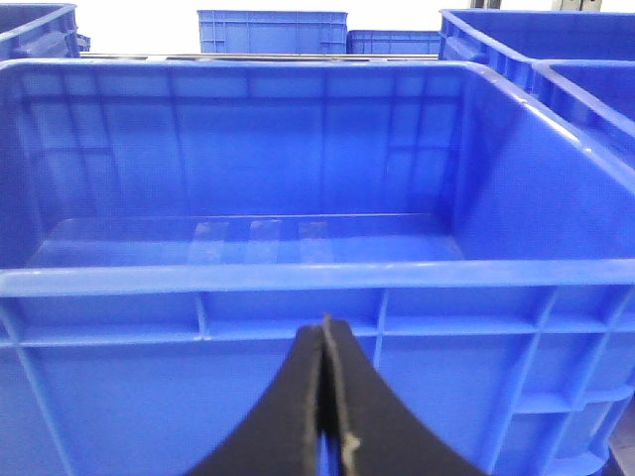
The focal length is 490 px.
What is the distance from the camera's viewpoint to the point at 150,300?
180 mm

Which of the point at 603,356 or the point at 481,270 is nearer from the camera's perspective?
the point at 481,270

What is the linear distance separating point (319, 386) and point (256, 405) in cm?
1.3

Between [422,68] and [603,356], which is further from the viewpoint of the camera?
[422,68]

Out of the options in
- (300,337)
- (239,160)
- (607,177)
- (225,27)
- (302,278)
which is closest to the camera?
(300,337)

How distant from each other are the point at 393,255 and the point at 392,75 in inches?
6.56

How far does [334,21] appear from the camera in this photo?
4.673ft

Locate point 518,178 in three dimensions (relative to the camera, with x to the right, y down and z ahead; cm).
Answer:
(14.9, -3.6, 35.9)

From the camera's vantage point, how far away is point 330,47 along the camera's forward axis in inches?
57.17

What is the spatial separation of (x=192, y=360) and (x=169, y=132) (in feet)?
1.02

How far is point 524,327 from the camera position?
0.20 metres

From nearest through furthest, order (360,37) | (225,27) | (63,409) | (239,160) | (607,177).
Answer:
(63,409)
(607,177)
(239,160)
(225,27)
(360,37)

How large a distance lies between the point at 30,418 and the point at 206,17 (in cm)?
138.1

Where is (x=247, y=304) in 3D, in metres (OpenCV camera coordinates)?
(-0.025, 0.030, 0.184)

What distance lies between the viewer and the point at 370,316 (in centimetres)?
19.2

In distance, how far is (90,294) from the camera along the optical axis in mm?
170

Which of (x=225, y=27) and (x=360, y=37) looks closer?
(x=225, y=27)

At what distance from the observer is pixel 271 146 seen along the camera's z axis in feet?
1.56

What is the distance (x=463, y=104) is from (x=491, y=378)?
1.001 ft

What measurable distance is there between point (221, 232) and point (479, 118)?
265mm

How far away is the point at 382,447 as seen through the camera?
0.220ft

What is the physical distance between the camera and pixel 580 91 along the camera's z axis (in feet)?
1.25

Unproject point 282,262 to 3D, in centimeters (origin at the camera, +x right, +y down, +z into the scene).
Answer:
(-3.0, 3.3, 45.7)
